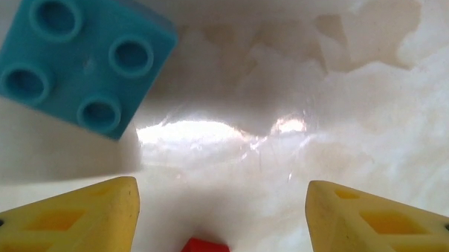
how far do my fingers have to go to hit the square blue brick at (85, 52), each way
Left by 0.030 meters; up by 0.051 meters; back by 0.009 meters
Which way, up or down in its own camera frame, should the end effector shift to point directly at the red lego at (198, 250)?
Down
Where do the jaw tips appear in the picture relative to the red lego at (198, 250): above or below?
Above
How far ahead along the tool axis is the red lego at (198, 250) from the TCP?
0.007 meters
